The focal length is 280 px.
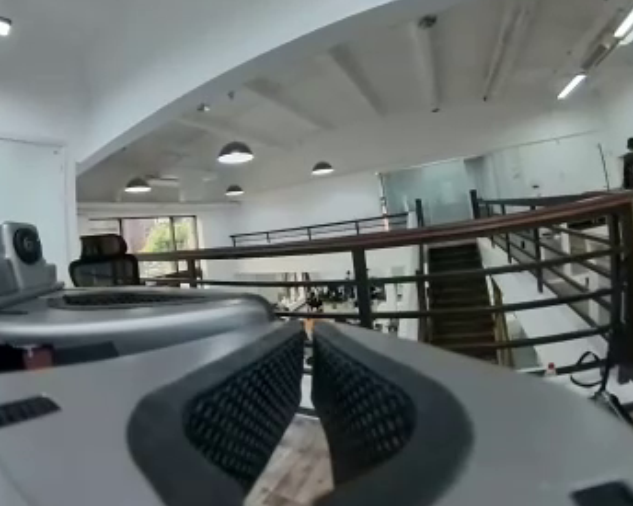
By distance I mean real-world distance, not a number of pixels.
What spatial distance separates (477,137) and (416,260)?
3.308 metres

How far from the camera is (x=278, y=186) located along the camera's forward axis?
7.581 m

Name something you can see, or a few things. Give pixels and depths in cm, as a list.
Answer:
- railing [486, 229]: 111.7 cm

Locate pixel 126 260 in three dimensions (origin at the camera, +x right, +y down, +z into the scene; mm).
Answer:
(-1314, 102, 1737)

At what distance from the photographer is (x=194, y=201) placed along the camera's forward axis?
6.594 m

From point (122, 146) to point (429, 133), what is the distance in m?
6.306

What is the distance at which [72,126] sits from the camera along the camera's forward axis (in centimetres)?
254.7

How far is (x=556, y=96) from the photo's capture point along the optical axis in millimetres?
4650

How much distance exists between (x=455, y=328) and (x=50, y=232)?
6.243 m

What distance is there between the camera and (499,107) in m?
5.285

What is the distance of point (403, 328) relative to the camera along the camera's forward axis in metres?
3.956

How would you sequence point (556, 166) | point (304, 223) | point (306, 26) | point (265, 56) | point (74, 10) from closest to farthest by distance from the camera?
point (306, 26) < point (265, 56) < point (74, 10) < point (556, 166) < point (304, 223)

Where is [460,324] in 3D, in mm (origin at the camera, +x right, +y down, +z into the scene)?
(2596, 1375, 4892)

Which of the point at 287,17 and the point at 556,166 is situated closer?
the point at 287,17

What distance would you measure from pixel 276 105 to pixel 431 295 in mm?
4926

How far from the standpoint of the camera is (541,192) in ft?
16.995

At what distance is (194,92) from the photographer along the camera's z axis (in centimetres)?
171.2

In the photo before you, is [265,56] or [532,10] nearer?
[265,56]
